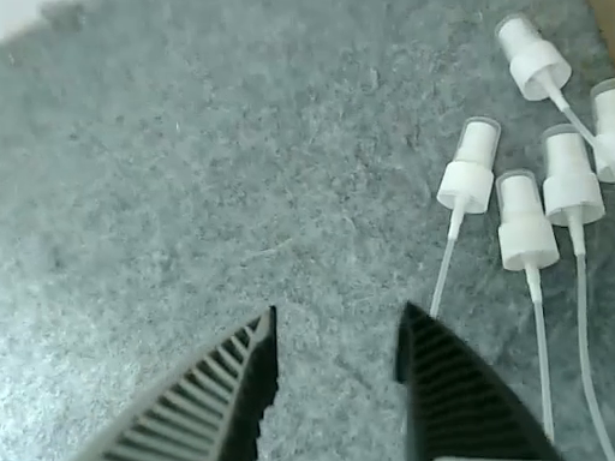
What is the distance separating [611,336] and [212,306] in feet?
0.623

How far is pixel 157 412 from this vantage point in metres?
0.093

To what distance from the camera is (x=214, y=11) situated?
14.52 inches

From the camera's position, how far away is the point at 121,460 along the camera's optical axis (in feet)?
0.274

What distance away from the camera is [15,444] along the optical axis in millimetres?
312

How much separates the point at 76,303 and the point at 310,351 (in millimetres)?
154

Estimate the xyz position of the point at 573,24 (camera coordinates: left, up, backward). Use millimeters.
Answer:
(-131, 101, -264)

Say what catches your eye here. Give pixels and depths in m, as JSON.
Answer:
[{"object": "spray tops", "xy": [523, 225], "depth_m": 0.229}]

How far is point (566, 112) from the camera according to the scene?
0.247m

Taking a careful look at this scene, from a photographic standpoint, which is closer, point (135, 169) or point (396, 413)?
point (396, 413)

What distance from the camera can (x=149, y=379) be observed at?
292 mm

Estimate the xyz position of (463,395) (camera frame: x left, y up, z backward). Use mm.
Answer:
(-28, -30, -96)

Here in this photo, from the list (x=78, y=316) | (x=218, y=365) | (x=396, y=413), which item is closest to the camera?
(x=218, y=365)

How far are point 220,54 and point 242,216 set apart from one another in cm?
11.8

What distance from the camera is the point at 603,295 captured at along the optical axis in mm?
222

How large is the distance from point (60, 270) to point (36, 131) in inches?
4.67

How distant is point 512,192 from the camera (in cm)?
24.0

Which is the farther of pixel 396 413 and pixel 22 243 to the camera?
pixel 22 243
